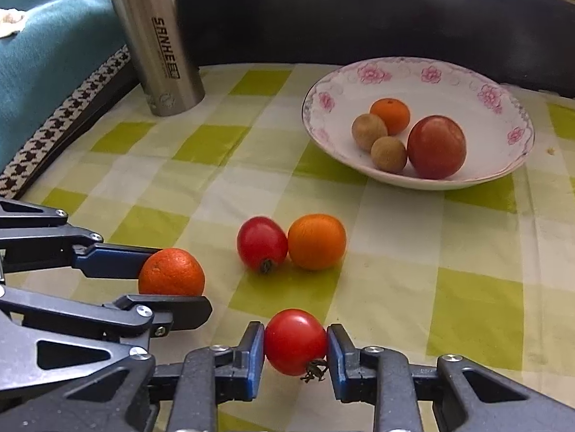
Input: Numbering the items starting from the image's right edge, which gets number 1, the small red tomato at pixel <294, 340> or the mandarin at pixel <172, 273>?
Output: the small red tomato
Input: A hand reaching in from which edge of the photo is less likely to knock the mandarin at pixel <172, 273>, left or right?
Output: right
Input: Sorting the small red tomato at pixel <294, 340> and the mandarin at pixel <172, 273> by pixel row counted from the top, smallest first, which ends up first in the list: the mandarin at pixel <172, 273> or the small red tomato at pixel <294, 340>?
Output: the mandarin
